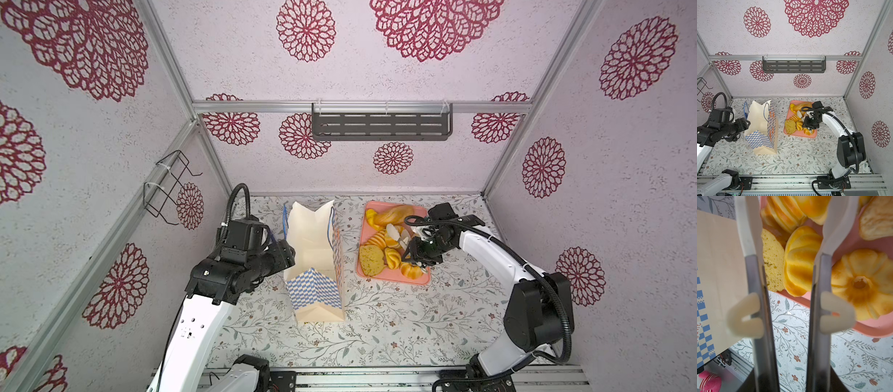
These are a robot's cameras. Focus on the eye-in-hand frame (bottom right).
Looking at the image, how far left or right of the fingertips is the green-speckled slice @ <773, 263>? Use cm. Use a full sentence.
I need to move sideways to line up with the green-speckled slice @ <773, 263>, and the move is 3 centimeters left.
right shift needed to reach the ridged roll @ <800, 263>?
yes
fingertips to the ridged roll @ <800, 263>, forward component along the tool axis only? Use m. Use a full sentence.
Ignoring sideways offset, the ridged roll @ <800, 263> is ahead of the fingertips along the approach axis by 0.07 meters.
